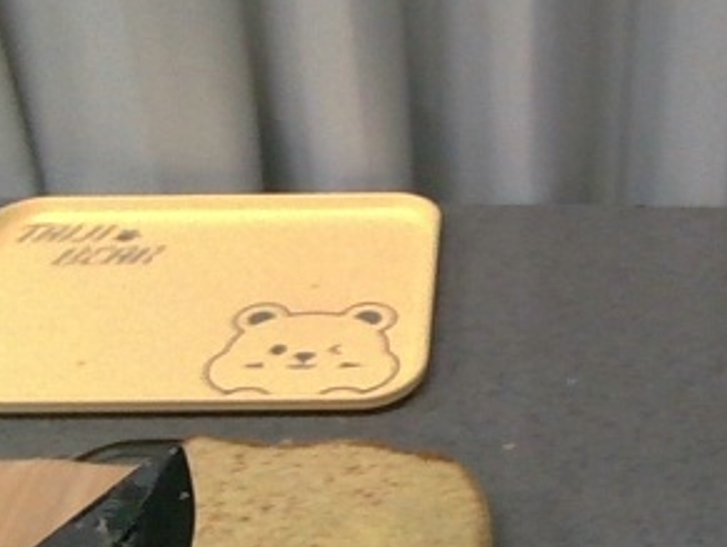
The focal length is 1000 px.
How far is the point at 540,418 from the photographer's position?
0.52 m

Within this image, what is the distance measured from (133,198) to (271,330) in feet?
0.67

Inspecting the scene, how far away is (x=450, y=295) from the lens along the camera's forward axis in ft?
2.06

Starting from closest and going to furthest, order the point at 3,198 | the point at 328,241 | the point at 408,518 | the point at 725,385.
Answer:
the point at 408,518 < the point at 725,385 < the point at 328,241 < the point at 3,198

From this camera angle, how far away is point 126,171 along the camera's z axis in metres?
0.75

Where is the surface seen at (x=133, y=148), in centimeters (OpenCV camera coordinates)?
(-16.1, -8.9, 73.2)

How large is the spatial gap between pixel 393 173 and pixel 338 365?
0.22 metres

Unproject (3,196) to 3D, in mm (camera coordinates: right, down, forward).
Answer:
(-264, -58, 779)

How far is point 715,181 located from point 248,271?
1.107 feet

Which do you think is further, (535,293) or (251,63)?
(251,63)

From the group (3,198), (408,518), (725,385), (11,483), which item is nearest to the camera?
(408,518)

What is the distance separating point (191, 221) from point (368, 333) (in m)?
0.20

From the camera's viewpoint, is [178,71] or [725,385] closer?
[725,385]

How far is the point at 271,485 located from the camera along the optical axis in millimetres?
451

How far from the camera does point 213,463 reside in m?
0.47

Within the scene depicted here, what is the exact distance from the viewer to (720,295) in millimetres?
603

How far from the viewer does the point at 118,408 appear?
547mm

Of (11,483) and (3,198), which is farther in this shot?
(3,198)

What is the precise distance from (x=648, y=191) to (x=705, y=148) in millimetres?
57

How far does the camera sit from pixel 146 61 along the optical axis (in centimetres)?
68.9

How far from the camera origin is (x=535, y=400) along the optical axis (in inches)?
20.80

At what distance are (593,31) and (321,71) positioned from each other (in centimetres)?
19.3

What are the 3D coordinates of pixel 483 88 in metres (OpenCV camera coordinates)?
(0.086, -0.132, 0.706)
